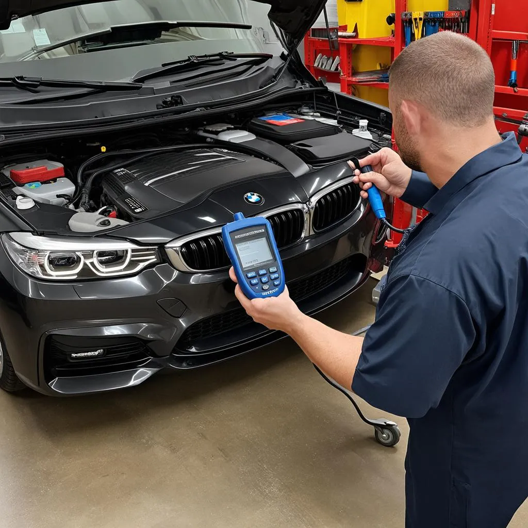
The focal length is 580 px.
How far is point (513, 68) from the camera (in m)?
3.316
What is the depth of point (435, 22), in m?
3.453
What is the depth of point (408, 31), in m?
3.523
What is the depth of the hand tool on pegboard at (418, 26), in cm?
344.1
